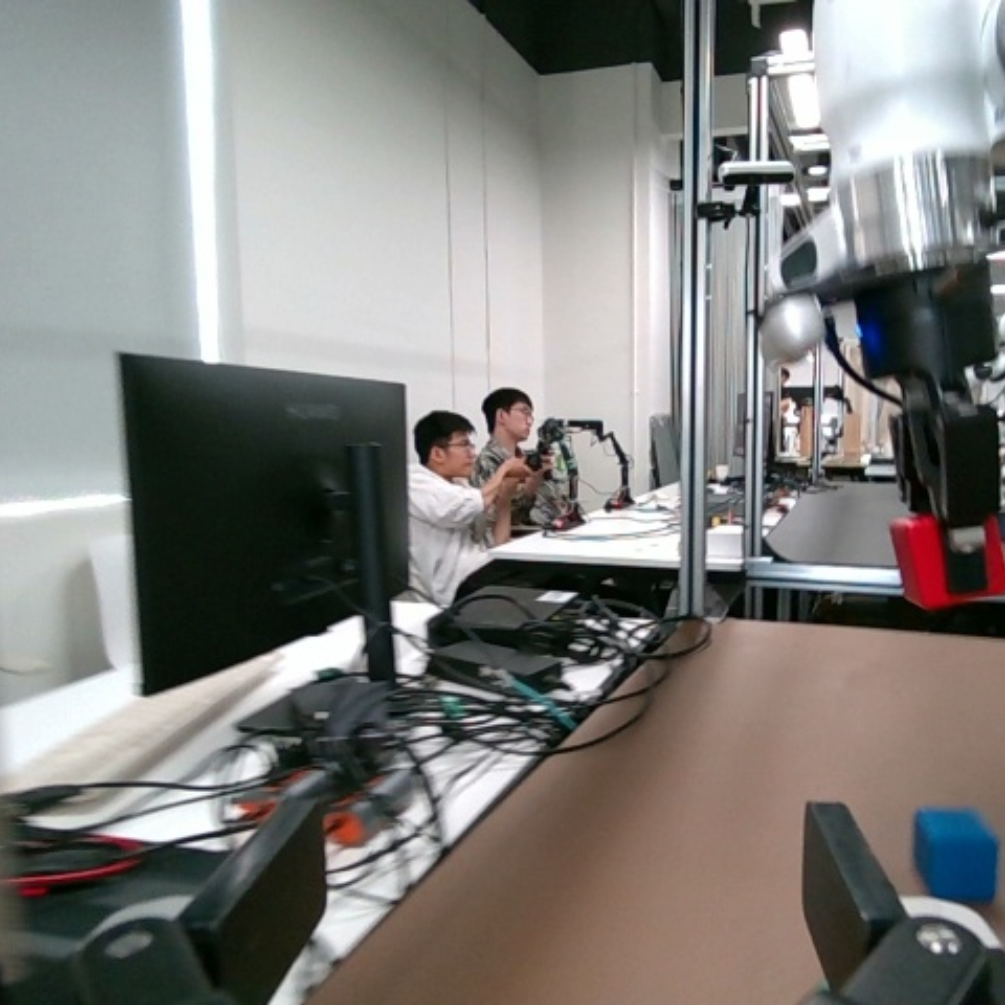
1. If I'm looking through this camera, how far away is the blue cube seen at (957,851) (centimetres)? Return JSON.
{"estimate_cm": 61.4}
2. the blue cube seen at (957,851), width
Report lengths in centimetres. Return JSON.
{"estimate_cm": 6.5}
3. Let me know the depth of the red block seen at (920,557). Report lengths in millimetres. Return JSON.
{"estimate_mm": 462}
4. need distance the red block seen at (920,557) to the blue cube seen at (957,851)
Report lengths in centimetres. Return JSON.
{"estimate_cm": 29.1}
